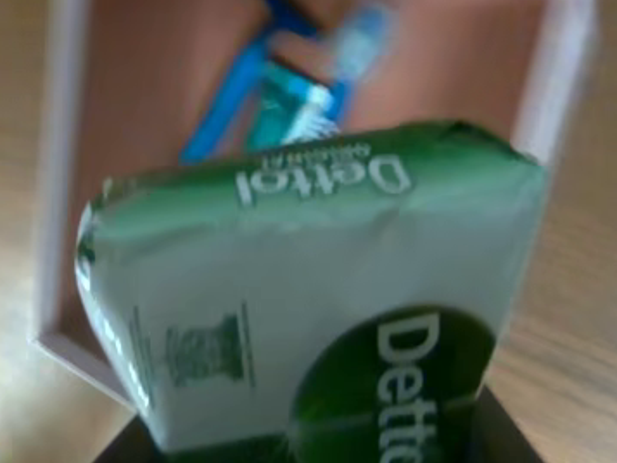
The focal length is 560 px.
### What's the distance between the point at (455, 348) and the point at (305, 118)?
A: 0.108 m
B: 0.221 m
B: 0.221 m

### What's the camera's distance to the point at (455, 348)?
A: 0.065 m
B: 0.036 m
A: 0.065 m

### What's the distance from my viewpoint to the point at (159, 66)?
A: 0.093 m
B: 0.163 m
C: 0.283 m
D: 0.494 m
C: 0.283 m

### How far from the camera would you say the point at (267, 66) is?
A: 0.130 m
B: 0.281 m
B: 0.281 m

### Is the point at (305, 118) in front of the point at (25, 334), as seen from the camera?
A: No
B: Yes
B: Yes

### Could you check if the point at (472, 52) is closer to the camera than 0.1 m?
A: No
B: Yes
A: No

